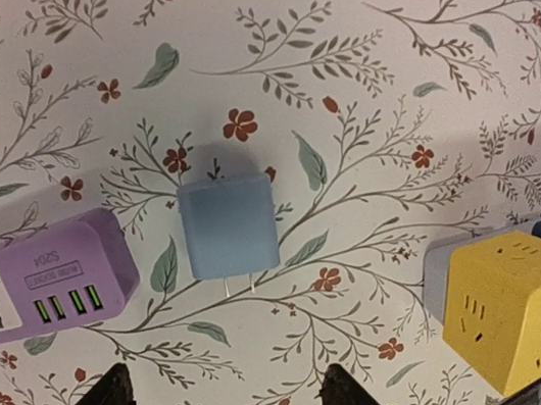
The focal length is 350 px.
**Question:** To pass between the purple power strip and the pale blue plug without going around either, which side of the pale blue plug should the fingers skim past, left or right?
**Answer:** left

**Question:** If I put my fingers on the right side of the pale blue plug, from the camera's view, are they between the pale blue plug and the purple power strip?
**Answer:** no

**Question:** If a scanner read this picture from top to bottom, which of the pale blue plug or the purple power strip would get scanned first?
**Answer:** the pale blue plug

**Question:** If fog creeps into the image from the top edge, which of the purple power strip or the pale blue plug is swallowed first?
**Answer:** the pale blue plug

